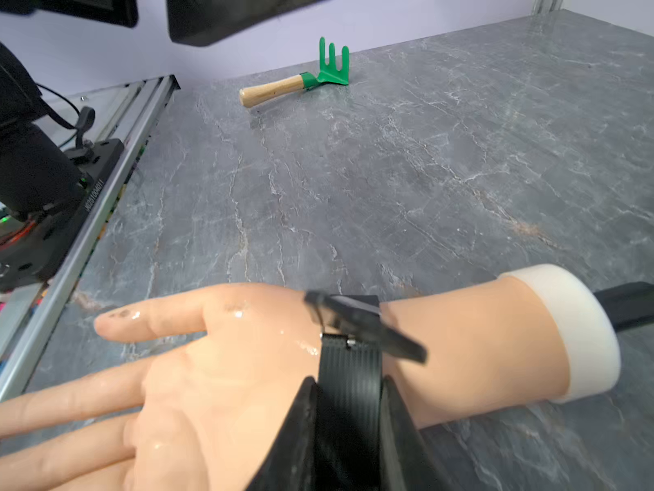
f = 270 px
### distance camera pixel (124, 81)
Measure in cm. Just the number.
48.9

### What is the depth value of pixel (160, 325) in cm? Just the number.
13.2

### Can you tell me which is farther away, pixel (347, 214) or pixel (209, 444)?
pixel (347, 214)

### Tell me the distance from the camera to pixel (29, 305). Measure in cm. Just the number.
22.2

